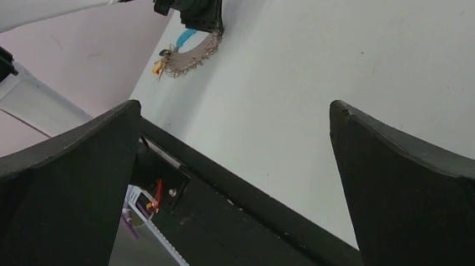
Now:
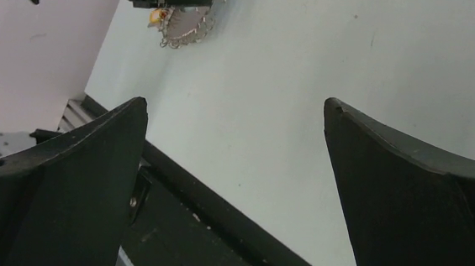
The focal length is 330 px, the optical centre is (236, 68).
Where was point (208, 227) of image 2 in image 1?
[240, 209]
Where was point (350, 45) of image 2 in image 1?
[356, 73]
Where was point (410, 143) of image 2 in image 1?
on the gripper
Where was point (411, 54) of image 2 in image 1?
[399, 80]
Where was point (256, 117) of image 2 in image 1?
[283, 124]
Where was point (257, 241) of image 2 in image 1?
[280, 216]
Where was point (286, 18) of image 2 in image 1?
[308, 53]
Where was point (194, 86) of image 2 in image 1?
[231, 101]
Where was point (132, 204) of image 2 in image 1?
[172, 194]
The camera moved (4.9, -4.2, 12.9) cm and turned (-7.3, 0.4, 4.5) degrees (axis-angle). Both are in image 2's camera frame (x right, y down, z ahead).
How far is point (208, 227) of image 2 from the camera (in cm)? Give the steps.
Same point in image 1: (240, 209)
Lens distortion: small
Without the rotation = (240, 209) rotated by (7.3, -0.4, -4.5) degrees = (247, 161)
Disparity in y = 161 - 227 = -66 px
Pixels from centre = 161 - 68 = 93 px
Depth = (focal length * move down - pixels from centre * move ahead) / disparity = (330 * (-4.2) - 93 * 12.9) / (-66) = (-1386 - 1199.7) / (-66) = -2585.7 / (-66) = 39.2 cm
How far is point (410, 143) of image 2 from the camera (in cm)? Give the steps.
Same point in image 1: it moves with the camera, so can't triangulate
Depth by eye: about 9.3 cm
